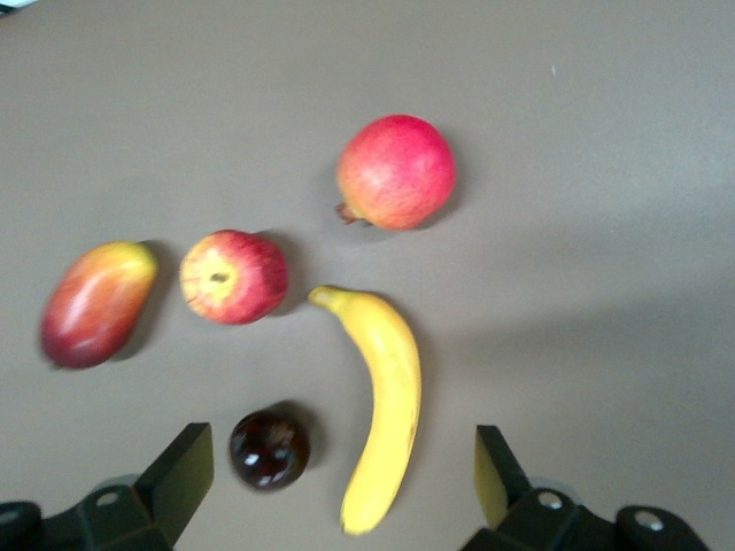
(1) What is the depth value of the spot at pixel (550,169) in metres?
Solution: 0.324 meters
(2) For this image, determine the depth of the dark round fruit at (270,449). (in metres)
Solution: 0.319 meters
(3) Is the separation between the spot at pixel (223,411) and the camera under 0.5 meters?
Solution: yes
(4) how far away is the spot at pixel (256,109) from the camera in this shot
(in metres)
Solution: 0.361 meters
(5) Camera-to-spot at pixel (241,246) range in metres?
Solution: 0.305 meters
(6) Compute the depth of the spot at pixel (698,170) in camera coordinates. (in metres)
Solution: 0.307 meters
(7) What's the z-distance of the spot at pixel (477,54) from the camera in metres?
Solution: 0.329 meters
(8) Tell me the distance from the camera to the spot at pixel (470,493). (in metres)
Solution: 0.346 meters
